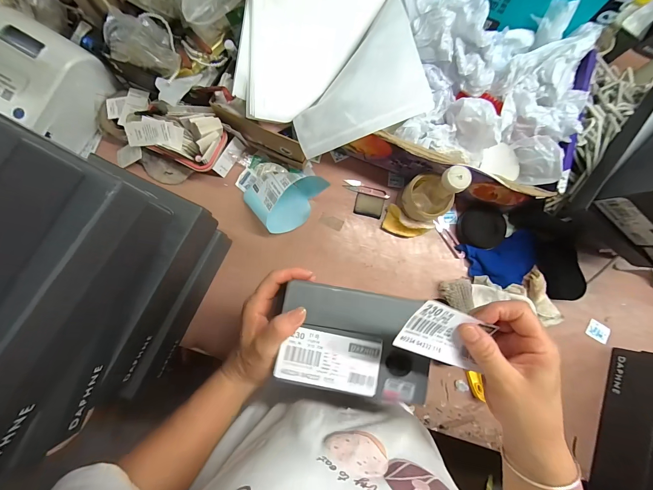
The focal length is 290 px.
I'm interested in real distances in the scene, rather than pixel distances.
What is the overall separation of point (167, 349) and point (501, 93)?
739mm

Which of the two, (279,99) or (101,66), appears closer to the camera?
(279,99)

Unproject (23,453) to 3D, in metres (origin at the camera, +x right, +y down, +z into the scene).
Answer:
(-0.290, 0.200, 0.280)

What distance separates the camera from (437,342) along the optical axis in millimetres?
257

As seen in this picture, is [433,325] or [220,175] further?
[220,175]

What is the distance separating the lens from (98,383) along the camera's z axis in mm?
363

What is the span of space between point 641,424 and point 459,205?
0.499 meters

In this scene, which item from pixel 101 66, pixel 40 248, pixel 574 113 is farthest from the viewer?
pixel 101 66

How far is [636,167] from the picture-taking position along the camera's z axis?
442 millimetres

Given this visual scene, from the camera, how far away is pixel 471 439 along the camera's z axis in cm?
55.6

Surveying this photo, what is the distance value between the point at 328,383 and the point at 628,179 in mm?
537

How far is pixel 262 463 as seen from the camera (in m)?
0.231

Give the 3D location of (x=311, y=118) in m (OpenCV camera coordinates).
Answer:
(-0.026, -0.218, 0.503)

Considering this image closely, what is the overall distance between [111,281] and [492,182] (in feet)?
1.871

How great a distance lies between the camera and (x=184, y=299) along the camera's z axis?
0.497 meters

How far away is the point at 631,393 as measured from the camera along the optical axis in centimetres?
54.9

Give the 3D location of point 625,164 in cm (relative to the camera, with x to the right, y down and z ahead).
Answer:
(47.7, -12.8, 46.6)

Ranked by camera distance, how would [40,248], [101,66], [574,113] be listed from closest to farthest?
[40,248]
[574,113]
[101,66]

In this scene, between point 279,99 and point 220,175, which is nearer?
point 279,99

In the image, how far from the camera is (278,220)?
56.4 cm

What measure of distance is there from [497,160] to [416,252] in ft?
0.744

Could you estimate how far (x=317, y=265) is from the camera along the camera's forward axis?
1.957 feet

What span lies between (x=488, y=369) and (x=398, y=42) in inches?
18.73
